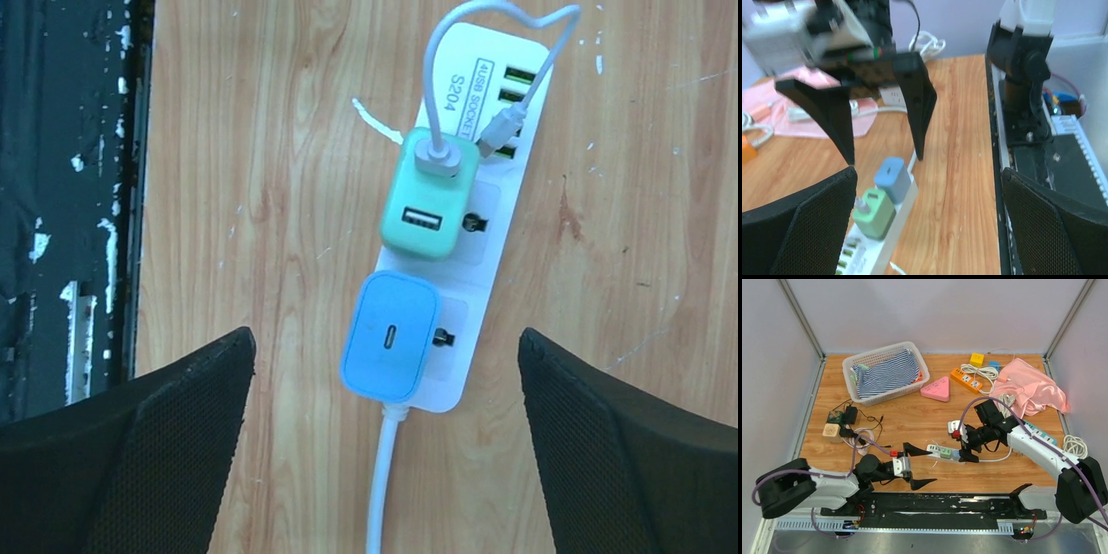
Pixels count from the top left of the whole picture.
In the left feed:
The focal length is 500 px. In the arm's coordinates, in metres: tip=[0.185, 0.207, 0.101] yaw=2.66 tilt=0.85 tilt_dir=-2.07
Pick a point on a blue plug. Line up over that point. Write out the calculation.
Blue plug: pixel (390, 336)
Going straight down, the gripper lands at: (386, 332)
Error right in the image ≈ 0.002 m
Error up in the image ≈ -0.001 m
Image right, in the arm's axes = (cos(yaw), sin(yaw)) = (cos(2.66), sin(2.66)) = (-0.886, 0.463)
Image up, in the arm's axes = (-sin(yaw), cos(yaw)) = (-0.463, -0.886)
Move = error right · image right + error up · image up = 0.002 · (-0.886, 0.463) + (-0.001) · (-0.463, -0.886) = (-0.001, 0.002) m
Target = tip + move = (0.185, 0.207) + (-0.001, 0.002) = (0.184, 0.209) m
Length of the move = √((-0.001)² + 0.002²) = 0.002 m
Lined up before moving (within 0.02 m)? 0.002 < 0.02, so yes
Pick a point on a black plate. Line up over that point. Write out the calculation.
Black plate: pixel (24, 231)
Going straight down, the gripper lands at: (386, 332)
Error right in the image ≈ -0.176 m
Error up in the image ≈ 0.038 m
Image right, in the arm's axes = (cos(yaw), sin(yaw)) = (cos(2.66), sin(2.66)) = (-0.886, 0.463)
Image up, in the arm's axes = (-sin(yaw), cos(yaw)) = (-0.463, -0.886)
Move = error right · image right + error up · image up = -0.176 · (-0.886, 0.463) + 0.038 · (-0.463, -0.886) = (0.138, -0.115) m
Target = tip + move = (0.185, 0.207) + (0.138, -0.115) = (0.323, 0.092) m
Length of the move = √(0.138² + (-0.115)²) = 0.180 m
Lined up before moving (within 0.02 m)? 0.180 ≥ 0.02, so no
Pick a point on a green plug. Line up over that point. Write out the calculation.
Green plug: pixel (429, 210)
Going straight down, the gripper lands at: (386, 332)
Error right in the image ≈ 0.013 m
Error up in the image ≈ 0.040 m
Image right, in the arm's axes = (cos(yaw), sin(yaw)) = (cos(2.66), sin(2.66)) = (-0.886, 0.463)
Image up, in the arm's axes = (-sin(yaw), cos(yaw)) = (-0.463, -0.886)
Move = error right · image right + error up · image up = 0.013 · (-0.886, 0.463) + 0.040 · (-0.463, -0.886) = (-0.030, -0.029) m
Target = tip + move = (0.185, 0.207) + (-0.030, -0.029) = (0.155, 0.178) m
Length of the move = √((-0.030)² + (-0.029)²) = 0.042 m
Lined up before moving (within 0.02 m)? 0.042 ≥ 0.02, so no
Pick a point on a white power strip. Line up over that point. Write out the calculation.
White power strip: pixel (478, 272)
Going straight down, the gripper lands at: (386, 332)
Error right in the image ≈ 0.037 m
Error up in the image ≈ 0.019 m
Image right, in the arm's axes = (cos(yaw), sin(yaw)) = (cos(2.66), sin(2.66)) = (-0.886, 0.463)
Image up, in the arm's axes = (-sin(yaw), cos(yaw)) = (-0.463, -0.886)
Move = error right · image right + error up · image up = 0.037 · (-0.886, 0.463) + 0.019 · (-0.463, -0.886) = (-0.042, 0.000) m
Target = tip + move = (0.185, 0.207) + (-0.042, 0.000) = (0.143, 0.207) m
Length of the move = √((-0.042)² + 0.000²) = 0.042 m
Lined up before moving (within 0.02 m)? 0.042 ≥ 0.02, so no
